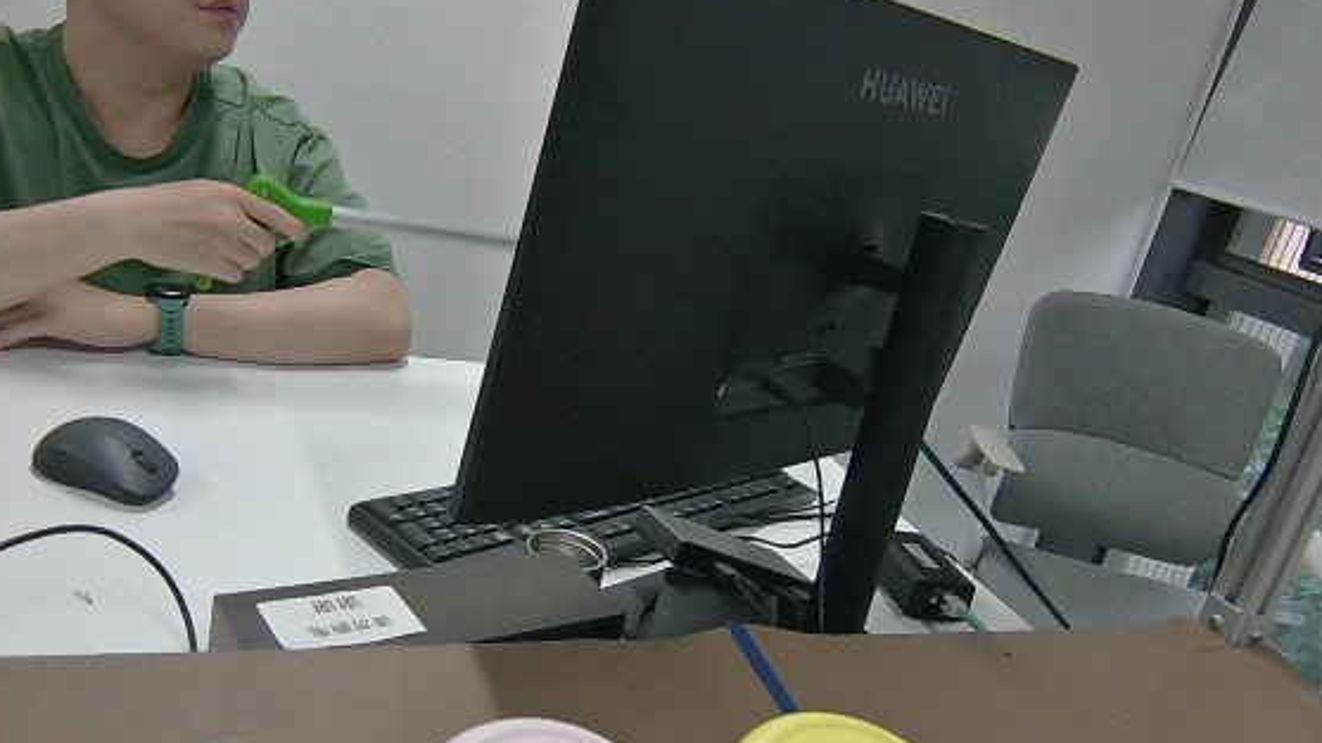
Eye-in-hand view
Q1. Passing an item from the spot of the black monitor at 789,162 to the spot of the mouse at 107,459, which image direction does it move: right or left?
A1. left

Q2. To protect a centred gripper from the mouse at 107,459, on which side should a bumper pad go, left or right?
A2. left

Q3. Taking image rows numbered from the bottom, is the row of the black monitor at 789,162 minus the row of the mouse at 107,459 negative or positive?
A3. positive

